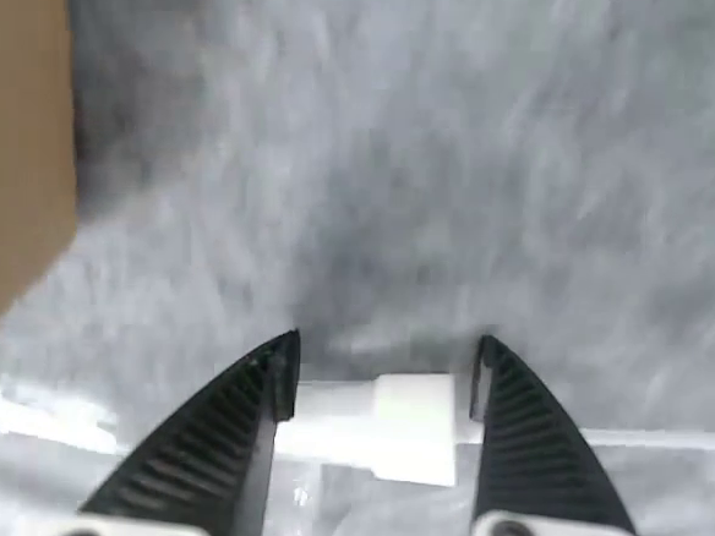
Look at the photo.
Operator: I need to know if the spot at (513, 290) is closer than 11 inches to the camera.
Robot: yes
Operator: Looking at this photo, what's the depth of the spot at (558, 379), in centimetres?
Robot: Roughly 15.3 centimetres.
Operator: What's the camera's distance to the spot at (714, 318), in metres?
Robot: About 0.141 metres.
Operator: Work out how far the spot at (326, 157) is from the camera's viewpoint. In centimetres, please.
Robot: Roughly 13.0 centimetres.
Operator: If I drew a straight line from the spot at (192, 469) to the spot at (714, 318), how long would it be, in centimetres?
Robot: I get 12.8 centimetres.
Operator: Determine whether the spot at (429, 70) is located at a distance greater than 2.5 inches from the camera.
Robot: yes
